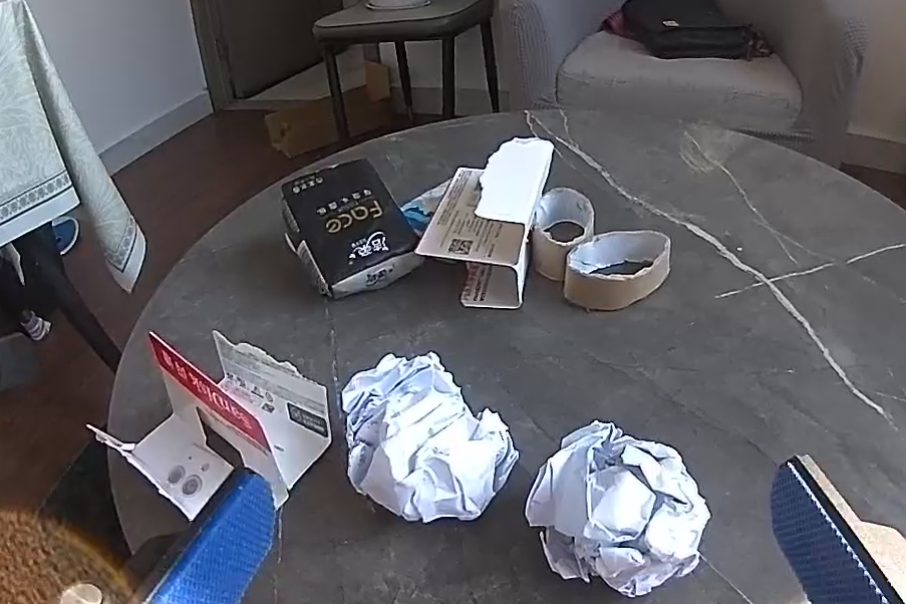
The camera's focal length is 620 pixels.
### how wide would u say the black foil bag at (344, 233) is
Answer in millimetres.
58 mm

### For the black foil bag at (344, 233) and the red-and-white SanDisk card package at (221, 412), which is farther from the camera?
the black foil bag

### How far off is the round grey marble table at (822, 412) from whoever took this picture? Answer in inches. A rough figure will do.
9 in

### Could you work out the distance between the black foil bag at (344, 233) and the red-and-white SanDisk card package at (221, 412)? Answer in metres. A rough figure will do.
0.12 m

